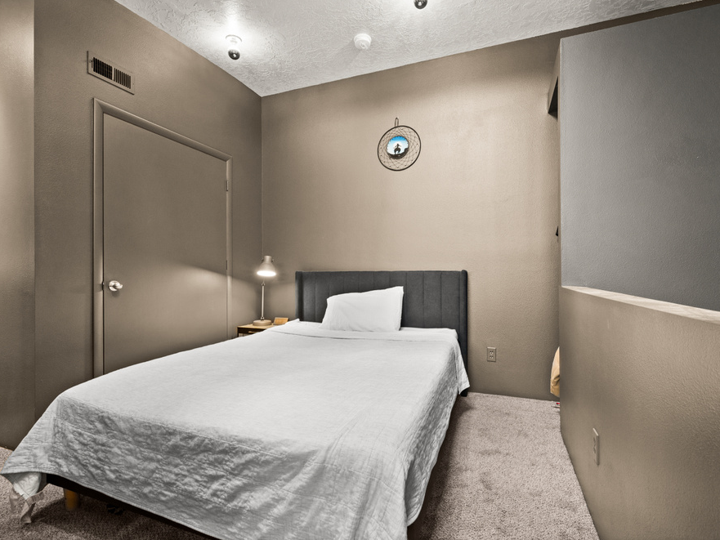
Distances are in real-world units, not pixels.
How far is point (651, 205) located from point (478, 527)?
1.79 meters

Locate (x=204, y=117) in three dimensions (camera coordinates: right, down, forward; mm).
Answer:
(-1397, -1382, 3216)

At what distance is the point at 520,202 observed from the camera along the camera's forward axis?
9.53 feet

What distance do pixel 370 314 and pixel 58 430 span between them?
1.96m

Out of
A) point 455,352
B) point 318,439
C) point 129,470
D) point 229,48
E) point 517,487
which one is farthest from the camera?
point 229,48

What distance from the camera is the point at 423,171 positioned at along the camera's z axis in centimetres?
322

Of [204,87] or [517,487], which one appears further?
[204,87]

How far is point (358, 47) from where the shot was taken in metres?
2.98

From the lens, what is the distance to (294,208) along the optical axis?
375 centimetres

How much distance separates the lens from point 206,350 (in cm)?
223

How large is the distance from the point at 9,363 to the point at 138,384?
1.30 metres

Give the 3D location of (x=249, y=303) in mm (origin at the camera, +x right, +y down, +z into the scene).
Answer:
(-1150, 349, 3735)

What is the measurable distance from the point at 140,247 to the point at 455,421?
8.59ft

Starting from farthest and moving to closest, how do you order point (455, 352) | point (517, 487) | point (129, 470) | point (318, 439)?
1. point (455, 352)
2. point (517, 487)
3. point (129, 470)
4. point (318, 439)

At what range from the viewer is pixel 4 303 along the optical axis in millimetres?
2193

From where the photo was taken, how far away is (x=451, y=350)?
2376 mm

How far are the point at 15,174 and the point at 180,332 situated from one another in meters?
1.48

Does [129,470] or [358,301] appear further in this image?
[358,301]

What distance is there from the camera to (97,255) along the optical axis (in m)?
2.38

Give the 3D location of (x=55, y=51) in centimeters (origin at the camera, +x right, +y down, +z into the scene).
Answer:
(-183, -131, 217)

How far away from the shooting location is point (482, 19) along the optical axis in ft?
8.62

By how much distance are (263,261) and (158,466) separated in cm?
240

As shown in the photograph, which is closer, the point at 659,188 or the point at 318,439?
the point at 318,439
